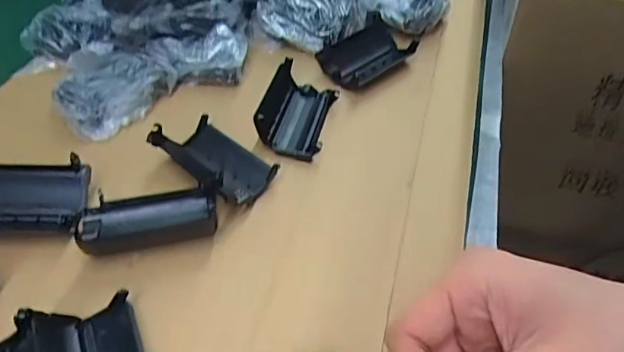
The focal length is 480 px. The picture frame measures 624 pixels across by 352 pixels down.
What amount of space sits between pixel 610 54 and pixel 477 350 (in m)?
0.279

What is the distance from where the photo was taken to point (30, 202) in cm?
27.6

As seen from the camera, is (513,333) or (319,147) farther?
(319,147)

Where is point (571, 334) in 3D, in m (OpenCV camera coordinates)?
(0.093, 0.057, 0.174)

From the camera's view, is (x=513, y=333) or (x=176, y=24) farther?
(x=176, y=24)

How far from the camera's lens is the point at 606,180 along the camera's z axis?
451mm

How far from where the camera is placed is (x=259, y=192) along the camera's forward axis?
29.6cm

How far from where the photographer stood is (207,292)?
26.1 centimetres

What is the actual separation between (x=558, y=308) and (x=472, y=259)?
0.124 ft

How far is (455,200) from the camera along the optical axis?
31.9 centimetres

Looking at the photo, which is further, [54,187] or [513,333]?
[54,187]

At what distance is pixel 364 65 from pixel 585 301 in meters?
0.249

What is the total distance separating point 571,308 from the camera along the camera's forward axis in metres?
0.183

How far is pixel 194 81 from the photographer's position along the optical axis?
36.5cm

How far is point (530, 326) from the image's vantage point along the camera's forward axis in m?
0.182

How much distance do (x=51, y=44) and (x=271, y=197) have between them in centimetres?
21.5

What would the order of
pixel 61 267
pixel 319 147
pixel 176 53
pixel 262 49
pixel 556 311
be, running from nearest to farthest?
1. pixel 556 311
2. pixel 61 267
3. pixel 319 147
4. pixel 176 53
5. pixel 262 49

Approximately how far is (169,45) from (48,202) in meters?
0.145

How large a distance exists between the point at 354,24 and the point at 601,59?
19.2 centimetres

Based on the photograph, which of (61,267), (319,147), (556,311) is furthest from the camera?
(319,147)

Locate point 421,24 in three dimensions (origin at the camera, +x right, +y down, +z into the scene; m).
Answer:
(0.090, -0.126, 0.401)

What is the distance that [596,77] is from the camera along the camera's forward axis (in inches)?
15.16

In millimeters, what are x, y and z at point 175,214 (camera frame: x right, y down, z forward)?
(-79, 22, 280)
